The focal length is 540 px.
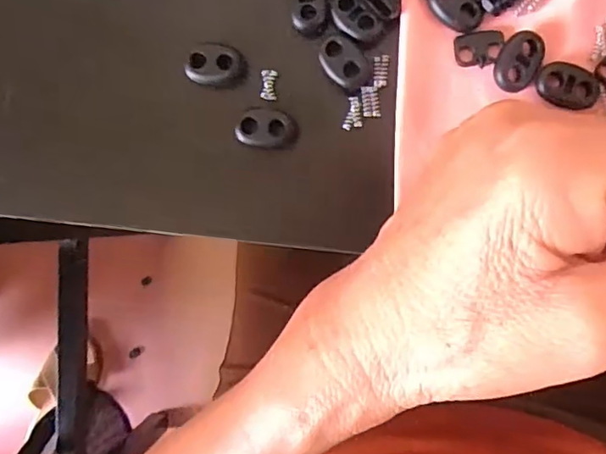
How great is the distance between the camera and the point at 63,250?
0.68 m

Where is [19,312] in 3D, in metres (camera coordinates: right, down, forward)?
(-0.577, 0.173, 1.174)

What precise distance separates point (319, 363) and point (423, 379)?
0.103 feet

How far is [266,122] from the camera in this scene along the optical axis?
19.8 centimetres

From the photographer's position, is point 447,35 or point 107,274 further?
point 107,274

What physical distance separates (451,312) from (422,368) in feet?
0.06

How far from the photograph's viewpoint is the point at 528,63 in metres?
0.18

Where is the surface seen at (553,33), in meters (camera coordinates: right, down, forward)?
(0.090, -0.069, 0.186)

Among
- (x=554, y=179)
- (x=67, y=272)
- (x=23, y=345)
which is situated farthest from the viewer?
(x=23, y=345)

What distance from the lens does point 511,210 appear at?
0.12m

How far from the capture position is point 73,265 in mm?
674

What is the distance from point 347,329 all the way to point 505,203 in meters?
0.06

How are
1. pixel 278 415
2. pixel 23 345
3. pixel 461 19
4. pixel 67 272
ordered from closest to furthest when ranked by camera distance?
pixel 278 415 < pixel 461 19 < pixel 67 272 < pixel 23 345

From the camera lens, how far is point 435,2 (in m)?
0.19

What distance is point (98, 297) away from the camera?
94.5cm

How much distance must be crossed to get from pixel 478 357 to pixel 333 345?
43 millimetres

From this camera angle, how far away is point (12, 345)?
1.18 m

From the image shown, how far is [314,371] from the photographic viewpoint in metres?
0.16

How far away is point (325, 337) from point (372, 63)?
3.94 inches

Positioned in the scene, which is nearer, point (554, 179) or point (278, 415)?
point (554, 179)

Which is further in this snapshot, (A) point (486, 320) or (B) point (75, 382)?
(B) point (75, 382)

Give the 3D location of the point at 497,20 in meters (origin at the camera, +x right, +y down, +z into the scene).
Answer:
(0.071, -0.075, 0.190)
